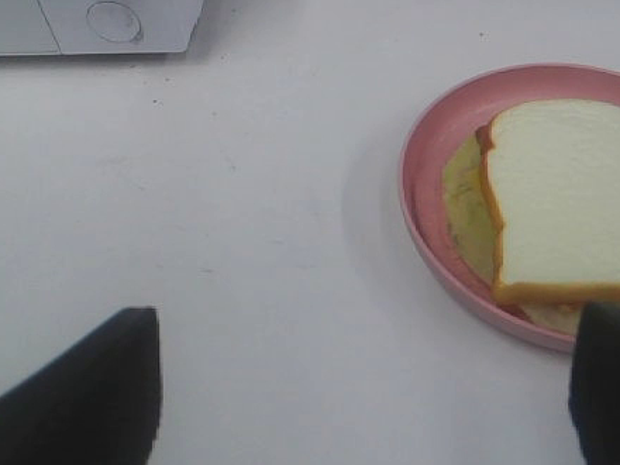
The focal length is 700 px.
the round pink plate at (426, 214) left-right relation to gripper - Right.
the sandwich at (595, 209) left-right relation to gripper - Right.
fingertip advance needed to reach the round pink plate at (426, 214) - 288 mm.
